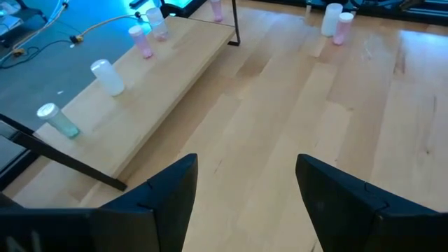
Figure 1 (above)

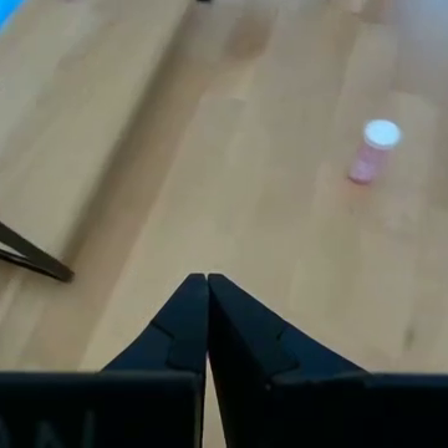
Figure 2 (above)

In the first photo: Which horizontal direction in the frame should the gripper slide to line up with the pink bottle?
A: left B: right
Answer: A: left
